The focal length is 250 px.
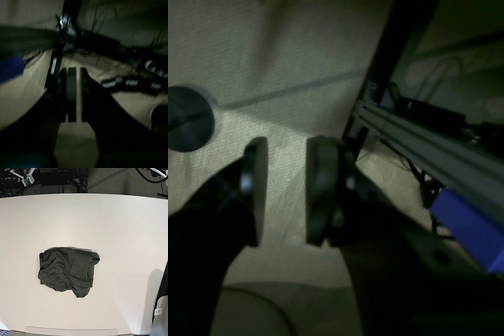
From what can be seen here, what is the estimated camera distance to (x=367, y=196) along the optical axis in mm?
85

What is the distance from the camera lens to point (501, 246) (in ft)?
0.794

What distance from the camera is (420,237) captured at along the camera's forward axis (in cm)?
6.9

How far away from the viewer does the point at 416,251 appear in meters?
0.063
